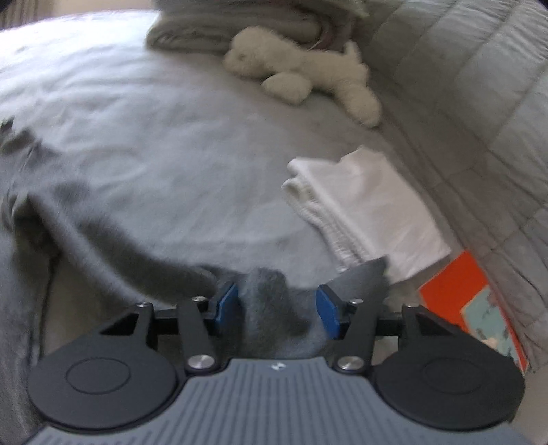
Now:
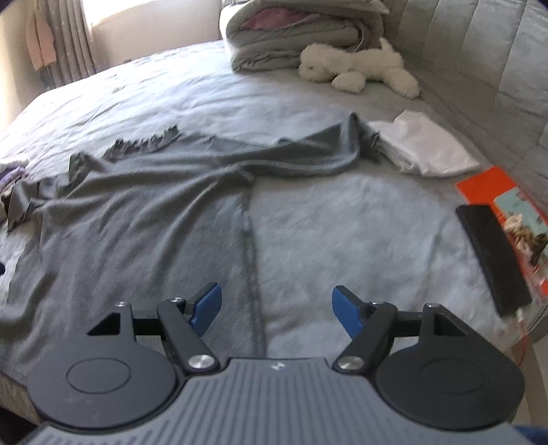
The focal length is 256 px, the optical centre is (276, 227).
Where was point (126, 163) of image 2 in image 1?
out of view
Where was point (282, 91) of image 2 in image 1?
[188, 81]
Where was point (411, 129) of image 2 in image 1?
[368, 182]
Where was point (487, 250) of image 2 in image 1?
hidden
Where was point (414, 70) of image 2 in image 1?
[379, 91]
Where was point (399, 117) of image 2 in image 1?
[351, 157]
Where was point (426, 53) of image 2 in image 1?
[398, 76]
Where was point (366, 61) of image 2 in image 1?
[319, 65]
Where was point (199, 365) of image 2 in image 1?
on the gripper
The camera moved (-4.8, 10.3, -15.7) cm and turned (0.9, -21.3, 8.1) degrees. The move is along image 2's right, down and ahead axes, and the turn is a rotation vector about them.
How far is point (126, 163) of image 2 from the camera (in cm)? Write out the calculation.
In image 1: out of view, so can't triangulate
Estimated depth ≈ 35.7 cm
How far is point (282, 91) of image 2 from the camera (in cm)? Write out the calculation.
In image 1: (188, 81)
Lens distortion: too large to triangulate
Estimated depth ≈ 51.8 cm
